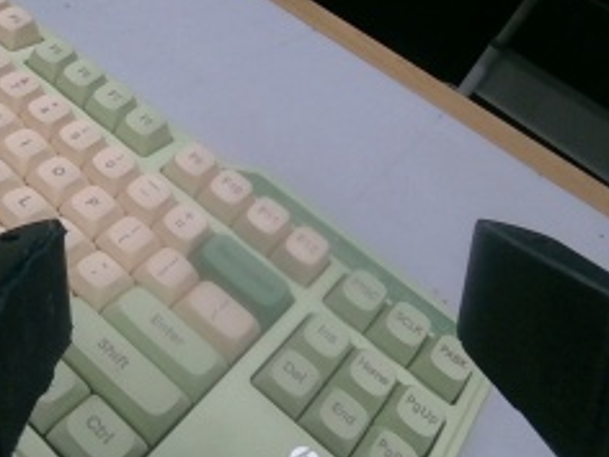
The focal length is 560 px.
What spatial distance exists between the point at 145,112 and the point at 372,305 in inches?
4.78

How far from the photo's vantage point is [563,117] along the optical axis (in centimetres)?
162.5

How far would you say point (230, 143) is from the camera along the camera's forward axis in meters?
0.308

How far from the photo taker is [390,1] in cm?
174.5

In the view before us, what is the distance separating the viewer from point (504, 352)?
0.095 meters

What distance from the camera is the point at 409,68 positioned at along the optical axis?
0.510 meters

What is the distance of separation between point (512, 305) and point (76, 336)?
0.396ft

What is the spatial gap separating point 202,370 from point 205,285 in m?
0.032

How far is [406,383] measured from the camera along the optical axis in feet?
0.656

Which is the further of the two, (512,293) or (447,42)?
(447,42)

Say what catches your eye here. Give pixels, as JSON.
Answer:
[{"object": "keyboard", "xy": [63, 210]}]

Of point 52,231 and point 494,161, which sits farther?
point 494,161

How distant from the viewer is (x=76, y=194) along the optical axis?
195 mm

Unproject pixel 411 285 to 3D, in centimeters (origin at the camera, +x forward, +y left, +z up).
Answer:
(23.5, -4.2, -2.3)

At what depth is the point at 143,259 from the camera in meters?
0.191

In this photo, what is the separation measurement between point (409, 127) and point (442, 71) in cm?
142.5

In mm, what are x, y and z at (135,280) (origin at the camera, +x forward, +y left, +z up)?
(187, 58, -18)

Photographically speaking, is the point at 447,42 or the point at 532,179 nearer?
the point at 532,179
